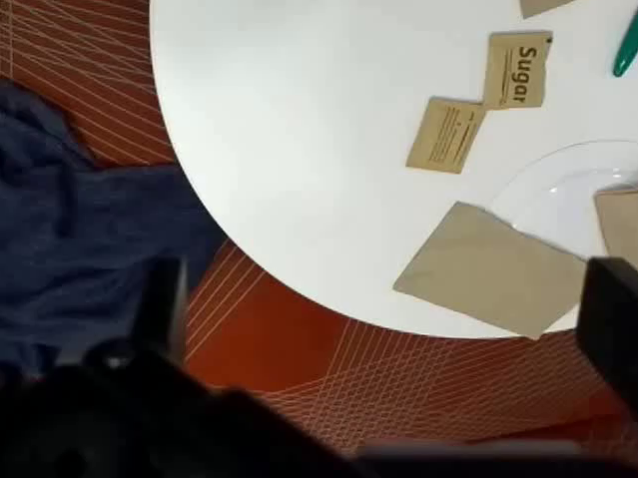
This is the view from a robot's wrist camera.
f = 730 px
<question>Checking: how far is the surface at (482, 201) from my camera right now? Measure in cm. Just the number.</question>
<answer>64.0</answer>
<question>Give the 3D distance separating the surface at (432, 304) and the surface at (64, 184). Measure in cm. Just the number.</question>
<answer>45.4</answer>
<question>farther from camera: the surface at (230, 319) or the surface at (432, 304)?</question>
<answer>surface at (230, 319)</answer>
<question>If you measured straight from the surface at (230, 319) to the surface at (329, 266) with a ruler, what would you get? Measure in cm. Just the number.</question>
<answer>42.0</answer>
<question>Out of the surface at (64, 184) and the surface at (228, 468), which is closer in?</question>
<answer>surface at (228, 468)</answer>
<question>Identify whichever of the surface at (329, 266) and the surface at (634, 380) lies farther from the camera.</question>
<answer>surface at (329, 266)</answer>
